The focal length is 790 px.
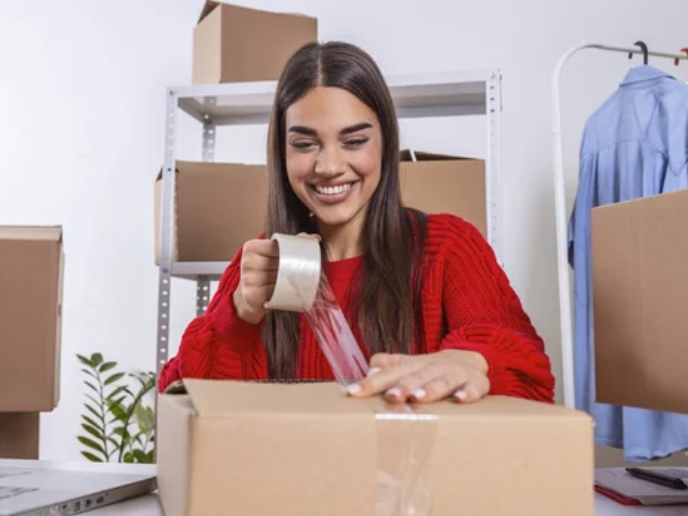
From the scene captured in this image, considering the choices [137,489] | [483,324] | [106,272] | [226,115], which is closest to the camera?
[137,489]

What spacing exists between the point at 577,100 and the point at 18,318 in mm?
1858

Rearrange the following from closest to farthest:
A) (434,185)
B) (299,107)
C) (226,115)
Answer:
(299,107)
(434,185)
(226,115)

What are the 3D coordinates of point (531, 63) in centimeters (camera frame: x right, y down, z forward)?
(58, -60, 243)

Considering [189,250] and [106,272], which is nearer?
[189,250]

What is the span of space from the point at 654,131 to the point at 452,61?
84 cm

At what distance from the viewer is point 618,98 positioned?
188 centimetres

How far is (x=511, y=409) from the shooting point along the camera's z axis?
46 centimetres

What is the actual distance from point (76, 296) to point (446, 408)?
226cm

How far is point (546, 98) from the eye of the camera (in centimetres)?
241

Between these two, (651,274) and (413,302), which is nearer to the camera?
(651,274)

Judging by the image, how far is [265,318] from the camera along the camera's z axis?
106cm

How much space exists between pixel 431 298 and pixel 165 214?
926mm

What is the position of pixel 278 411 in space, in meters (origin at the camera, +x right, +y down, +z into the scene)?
(-0.04, 0.08, 0.42)

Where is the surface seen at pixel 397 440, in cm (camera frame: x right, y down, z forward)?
(3, 10, 42)

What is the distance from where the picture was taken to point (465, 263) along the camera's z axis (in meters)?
1.12

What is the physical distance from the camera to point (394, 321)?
107 cm

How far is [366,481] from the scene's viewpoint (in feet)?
1.38

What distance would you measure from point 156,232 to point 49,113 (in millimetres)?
868

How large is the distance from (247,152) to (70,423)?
40.9 inches

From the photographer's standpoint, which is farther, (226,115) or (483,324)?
(226,115)

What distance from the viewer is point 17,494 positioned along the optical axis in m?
0.64

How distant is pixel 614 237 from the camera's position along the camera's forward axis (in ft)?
2.52
